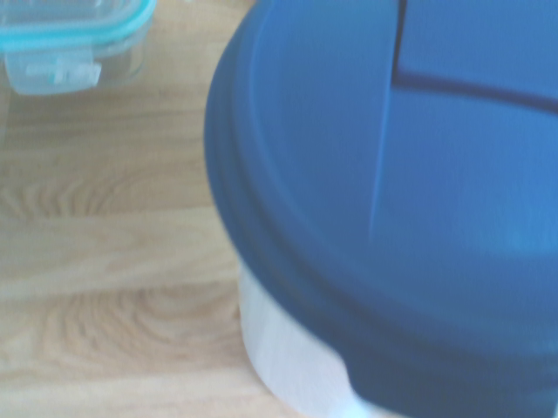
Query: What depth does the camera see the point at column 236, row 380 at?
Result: I'd say 31.0 cm.
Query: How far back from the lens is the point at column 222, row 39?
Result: Depth: 41.7 cm.
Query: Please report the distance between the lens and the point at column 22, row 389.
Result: Approximately 29.8 cm.
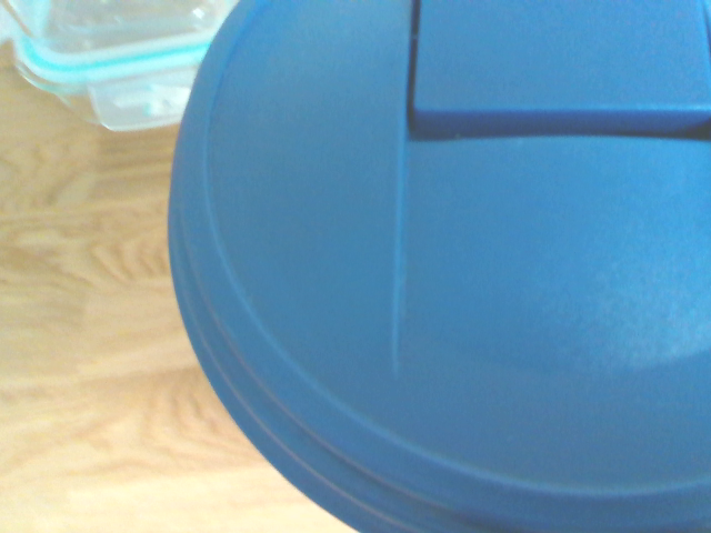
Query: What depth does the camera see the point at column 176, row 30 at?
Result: I'd say 34.5 cm.
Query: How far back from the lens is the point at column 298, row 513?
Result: Depth: 29.8 cm.
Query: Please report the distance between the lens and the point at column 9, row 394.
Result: Approximately 32.5 cm.
